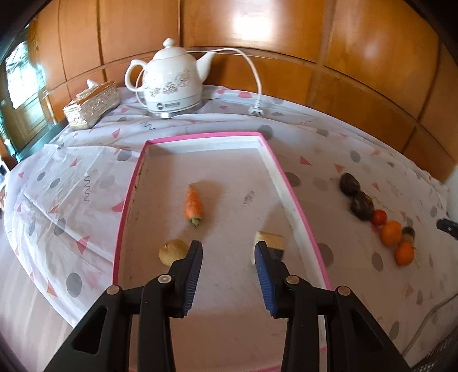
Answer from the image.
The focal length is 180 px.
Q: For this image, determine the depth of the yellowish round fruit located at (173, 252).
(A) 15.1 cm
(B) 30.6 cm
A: (A) 15.1 cm
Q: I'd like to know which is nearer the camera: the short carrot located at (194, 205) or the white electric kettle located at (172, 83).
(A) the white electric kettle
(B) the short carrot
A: (B) the short carrot
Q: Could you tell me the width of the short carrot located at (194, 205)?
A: 2.0 cm.
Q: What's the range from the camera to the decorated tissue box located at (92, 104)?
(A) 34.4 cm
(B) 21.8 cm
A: (A) 34.4 cm
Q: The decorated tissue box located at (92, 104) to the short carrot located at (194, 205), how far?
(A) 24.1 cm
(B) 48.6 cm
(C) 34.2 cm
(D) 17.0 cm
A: (B) 48.6 cm
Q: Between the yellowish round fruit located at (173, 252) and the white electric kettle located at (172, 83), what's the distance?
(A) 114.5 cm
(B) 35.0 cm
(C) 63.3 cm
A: (B) 35.0 cm
